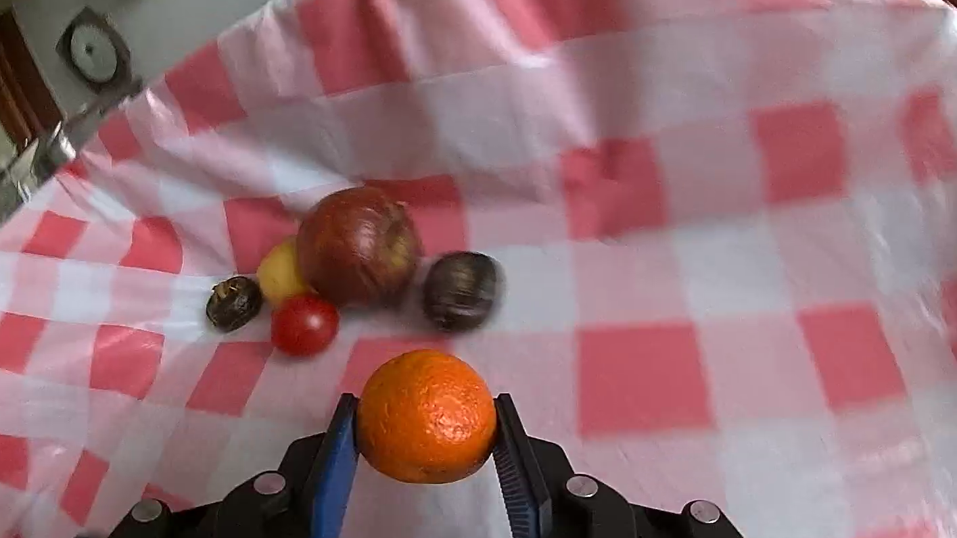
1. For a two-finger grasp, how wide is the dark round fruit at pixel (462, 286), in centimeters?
Roughly 3.6cm.
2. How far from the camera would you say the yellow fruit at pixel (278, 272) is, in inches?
Roughly 8.9in.
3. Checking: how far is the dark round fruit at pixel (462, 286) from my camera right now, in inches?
Roughly 7.5in.
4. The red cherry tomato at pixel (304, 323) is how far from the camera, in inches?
Roughly 8.1in.
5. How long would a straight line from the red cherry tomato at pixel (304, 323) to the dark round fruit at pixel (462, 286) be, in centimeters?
Roughly 8.2cm.
